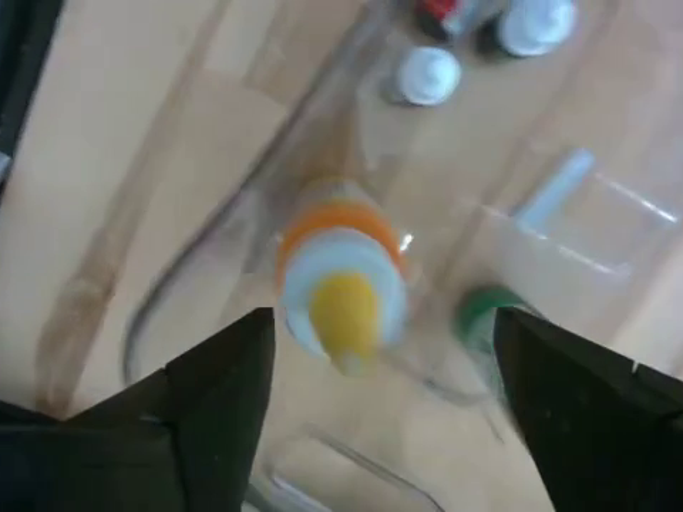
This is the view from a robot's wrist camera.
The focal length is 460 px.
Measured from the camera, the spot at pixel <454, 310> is 0.21 meters away.
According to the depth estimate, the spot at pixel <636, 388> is 0.07 meters from the camera.
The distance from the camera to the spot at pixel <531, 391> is 0.09 meters.
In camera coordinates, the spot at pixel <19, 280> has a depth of 0.20 meters.
